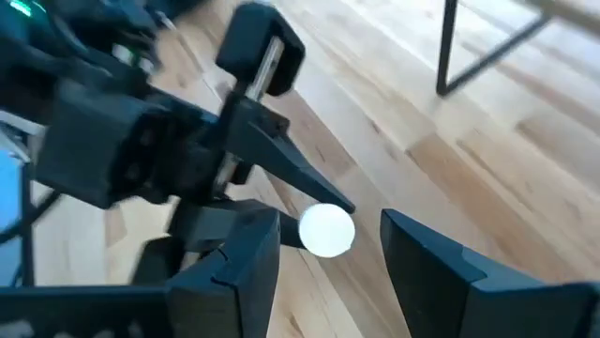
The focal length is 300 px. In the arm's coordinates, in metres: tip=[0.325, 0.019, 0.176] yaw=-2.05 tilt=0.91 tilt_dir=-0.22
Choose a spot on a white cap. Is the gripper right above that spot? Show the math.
White cap: pixel (325, 226)
Going straight down, the gripper lands at: (385, 288)
Offset right in the image: about -0.011 m
Offset up in the image: about 0.009 m
Image right, in the arm's axes = (cos(yaw), sin(yaw)) = (cos(-2.05), sin(-2.05)) = (-0.461, -0.887)
Image up, in the arm's axes = (-sin(yaw), cos(yaw)) = (0.887, -0.461)
Move = offset right * image right + offset up * image up = -0.011 * (-0.461, -0.887) + 0.009 * (0.887, -0.461) = (0.013, 0.006) m
Target = tip + move = (0.325, 0.019) + (0.013, 0.006) = (0.338, 0.025) m
Length of the move = sqrt(0.013^2 + 0.006^2) = 0.014 m
Lined up (within 0.02 m)? 0.014 < 0.02, so yes
